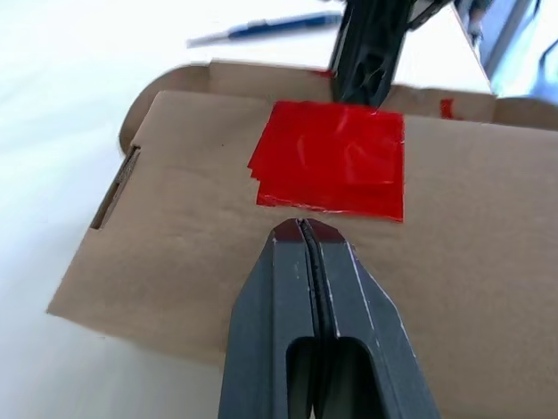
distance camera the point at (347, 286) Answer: Seen from the camera, the point at (347, 286) lies at a depth of 6.6 cm.
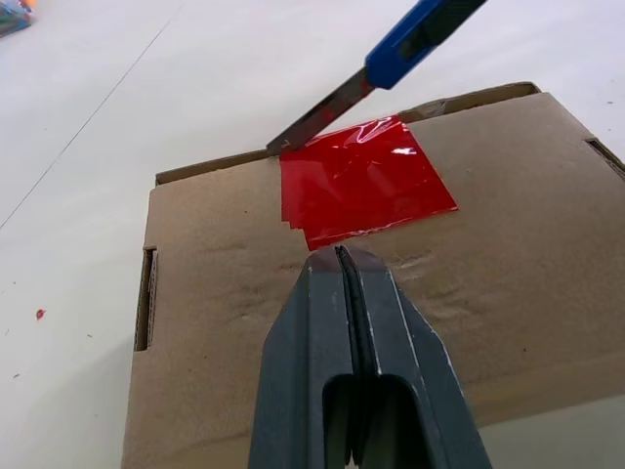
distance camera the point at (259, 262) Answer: Seen from the camera, the point at (259, 262) lies at a depth of 11.3 cm.
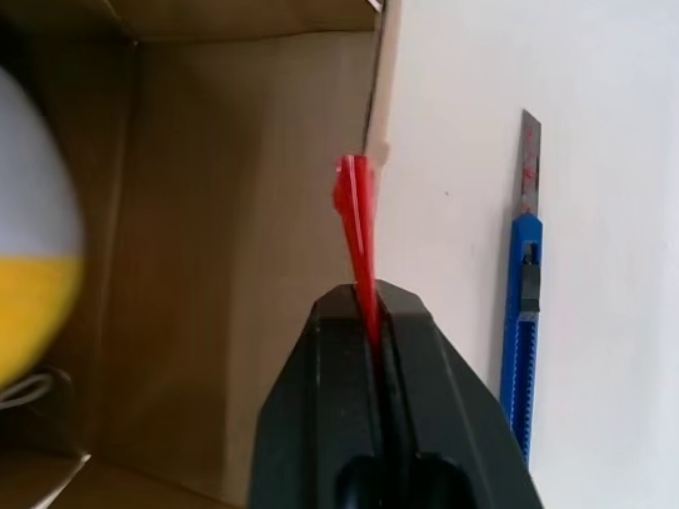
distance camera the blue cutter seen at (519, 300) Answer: Seen from the camera, the blue cutter seen at (519, 300) lies at a depth of 19.2 cm.
